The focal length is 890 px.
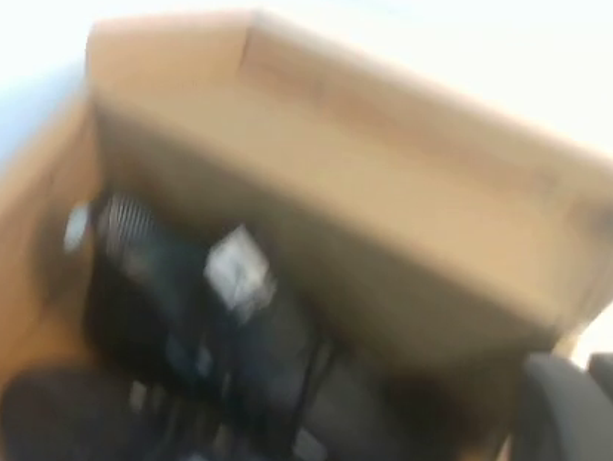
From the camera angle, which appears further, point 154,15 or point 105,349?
point 154,15

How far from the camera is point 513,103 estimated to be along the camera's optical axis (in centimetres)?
76.0

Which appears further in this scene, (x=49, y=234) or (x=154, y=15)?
(x=154, y=15)

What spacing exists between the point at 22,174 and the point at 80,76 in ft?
0.862

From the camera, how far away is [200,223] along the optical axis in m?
0.583

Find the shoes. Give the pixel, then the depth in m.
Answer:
(218, 332), 0.515 m

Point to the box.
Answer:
(364, 169)

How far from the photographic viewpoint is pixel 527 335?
0.483 metres

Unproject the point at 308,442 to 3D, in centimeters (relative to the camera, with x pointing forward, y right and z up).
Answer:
(50.2, 0.1, -12.0)

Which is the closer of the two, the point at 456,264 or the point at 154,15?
the point at 456,264

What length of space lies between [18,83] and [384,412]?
44.8cm

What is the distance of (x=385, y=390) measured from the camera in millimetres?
555

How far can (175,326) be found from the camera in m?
0.526

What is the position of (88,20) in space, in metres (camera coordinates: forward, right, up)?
(0.829, -0.205, 0.197)

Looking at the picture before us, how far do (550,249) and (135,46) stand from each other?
335mm

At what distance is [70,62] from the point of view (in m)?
0.790

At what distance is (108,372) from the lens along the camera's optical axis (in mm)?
556

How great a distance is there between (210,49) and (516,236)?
0.304 m

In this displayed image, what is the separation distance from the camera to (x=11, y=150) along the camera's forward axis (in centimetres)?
71.8
